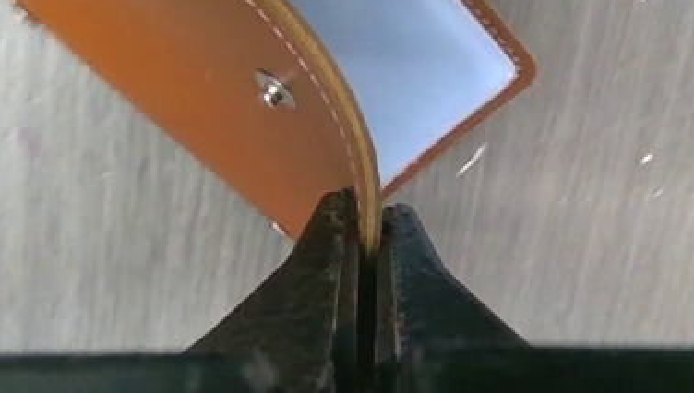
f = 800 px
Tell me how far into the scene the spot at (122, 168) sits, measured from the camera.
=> Looks like 18.9 cm.
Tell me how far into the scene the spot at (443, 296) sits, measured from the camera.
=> Looks like 9.8 cm.
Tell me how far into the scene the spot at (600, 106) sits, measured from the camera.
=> Looks like 20.6 cm.
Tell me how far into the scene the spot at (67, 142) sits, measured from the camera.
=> Looks like 18.5 cm.
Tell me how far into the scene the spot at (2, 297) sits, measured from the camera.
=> Looks like 19.6 cm.
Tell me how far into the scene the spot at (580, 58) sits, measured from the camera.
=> Looks like 20.0 cm.
